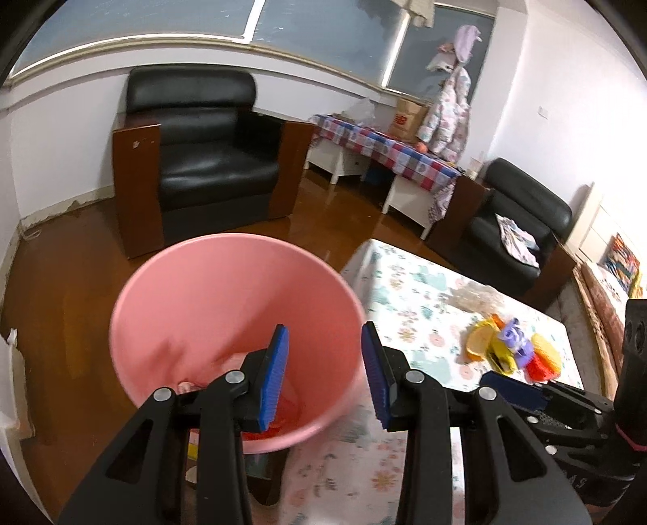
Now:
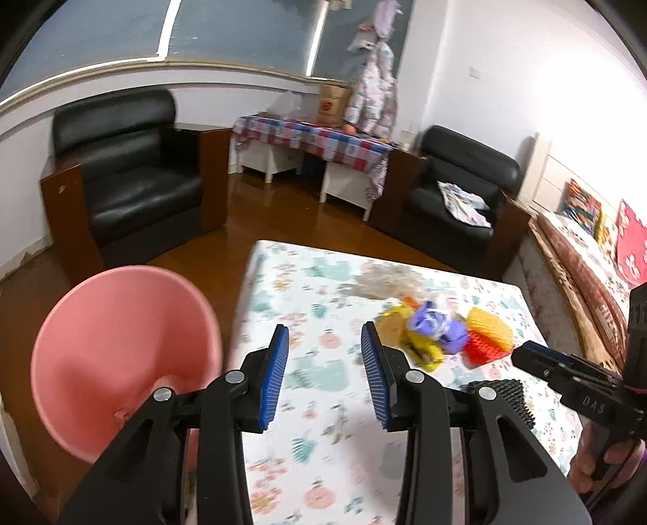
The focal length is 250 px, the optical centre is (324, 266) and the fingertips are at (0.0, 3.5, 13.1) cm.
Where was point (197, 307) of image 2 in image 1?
[336, 284]
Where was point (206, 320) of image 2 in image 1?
[352, 302]
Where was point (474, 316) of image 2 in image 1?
[537, 339]
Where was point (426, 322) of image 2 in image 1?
[512, 335]
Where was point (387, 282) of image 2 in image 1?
[481, 298]
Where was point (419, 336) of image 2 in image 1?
[505, 347]
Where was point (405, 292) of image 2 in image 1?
[489, 310]
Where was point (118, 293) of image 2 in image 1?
[225, 259]
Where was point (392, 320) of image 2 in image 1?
[483, 330]
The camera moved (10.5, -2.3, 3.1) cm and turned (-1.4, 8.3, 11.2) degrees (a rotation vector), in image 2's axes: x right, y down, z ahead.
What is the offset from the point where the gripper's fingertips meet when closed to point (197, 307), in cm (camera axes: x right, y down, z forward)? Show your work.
In image 1: (336, 284)
Lens distortion: too large to triangulate
Depth by eye ≈ 21.7 cm
Right of the camera ≈ -12.3 cm
Down from the camera ≈ 3.9 cm
From the fingertips = (right, down, depth) - fingertips = (-12.3, 3.9, 21.7) - (0.0, 3.5, 13.1) = (-12.3, 0.4, 8.6) cm
Between the fingers? no
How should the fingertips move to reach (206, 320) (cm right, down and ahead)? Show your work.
In image 1: (352, 302)
Lens distortion: too large to triangulate
Depth by eye ≈ 20.4 cm
Right of the camera ≈ -10.7 cm
Down from the camera ≈ 4.9 cm
From the fingertips = (right, down, depth) - fingertips = (-10.7, 4.9, 20.4) - (0.0, 3.5, 13.1) = (-10.7, 1.4, 7.3) cm
Between the fingers? no
